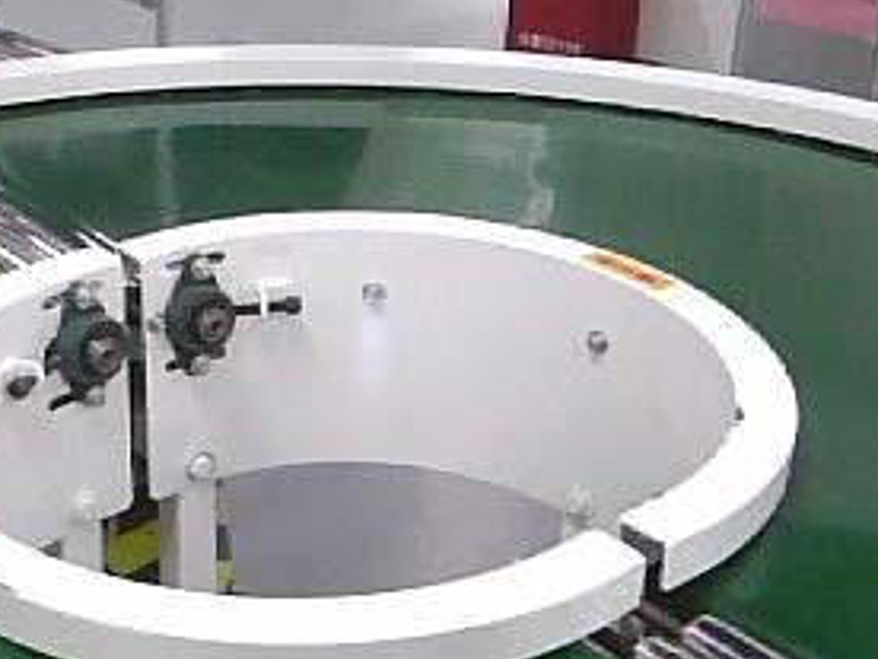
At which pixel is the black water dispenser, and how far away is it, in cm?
(838, 23), 332.0 cm
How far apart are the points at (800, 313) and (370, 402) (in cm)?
36.9
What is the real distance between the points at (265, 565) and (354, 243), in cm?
102.3
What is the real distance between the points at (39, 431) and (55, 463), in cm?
3.6
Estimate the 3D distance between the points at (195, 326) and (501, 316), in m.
0.256
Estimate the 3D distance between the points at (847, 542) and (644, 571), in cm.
18.0
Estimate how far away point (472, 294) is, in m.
1.317
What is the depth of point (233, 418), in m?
1.378
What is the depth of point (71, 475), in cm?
128.9
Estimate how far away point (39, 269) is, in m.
1.232
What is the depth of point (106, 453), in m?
1.311
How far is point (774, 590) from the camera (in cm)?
92.2
